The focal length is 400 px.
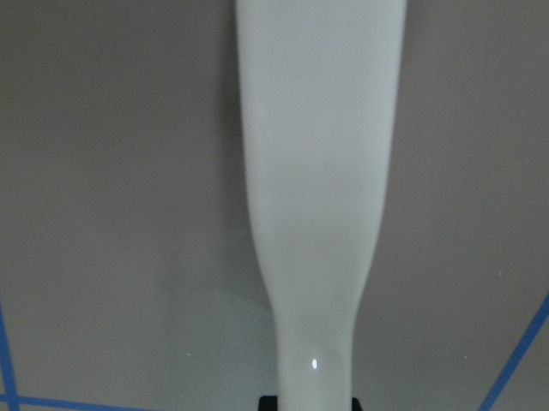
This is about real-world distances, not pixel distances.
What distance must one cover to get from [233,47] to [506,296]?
0.839ft

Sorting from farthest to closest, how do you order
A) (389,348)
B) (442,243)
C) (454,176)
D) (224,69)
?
1. (389,348)
2. (442,243)
3. (454,176)
4. (224,69)

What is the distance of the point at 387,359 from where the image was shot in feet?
1.040

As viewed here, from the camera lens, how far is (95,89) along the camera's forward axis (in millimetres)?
225

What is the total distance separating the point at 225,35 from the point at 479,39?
0.137 meters

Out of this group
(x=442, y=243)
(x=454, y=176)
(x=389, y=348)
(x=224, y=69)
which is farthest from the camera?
(x=389, y=348)

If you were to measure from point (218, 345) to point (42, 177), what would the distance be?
175 mm

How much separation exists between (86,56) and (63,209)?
100 millimetres

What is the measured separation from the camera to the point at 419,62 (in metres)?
0.218

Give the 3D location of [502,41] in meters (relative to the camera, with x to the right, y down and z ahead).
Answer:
(0.122, -0.088, 0.212)

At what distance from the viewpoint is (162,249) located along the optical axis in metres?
0.273

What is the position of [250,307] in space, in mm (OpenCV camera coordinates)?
(-18, 77, 295)

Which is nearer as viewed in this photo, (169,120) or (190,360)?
(169,120)

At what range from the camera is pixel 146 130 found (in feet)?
0.774

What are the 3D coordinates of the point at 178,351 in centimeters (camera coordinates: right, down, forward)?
(-7.7, 11.7, 31.4)

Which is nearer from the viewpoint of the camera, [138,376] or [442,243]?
[442,243]

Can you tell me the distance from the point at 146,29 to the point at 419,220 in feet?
0.658

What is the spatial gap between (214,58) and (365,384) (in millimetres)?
279

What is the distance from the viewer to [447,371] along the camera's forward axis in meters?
0.323

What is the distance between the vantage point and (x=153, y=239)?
0.269m

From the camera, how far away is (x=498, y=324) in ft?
0.986

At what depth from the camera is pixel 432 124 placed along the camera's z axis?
0.764 feet
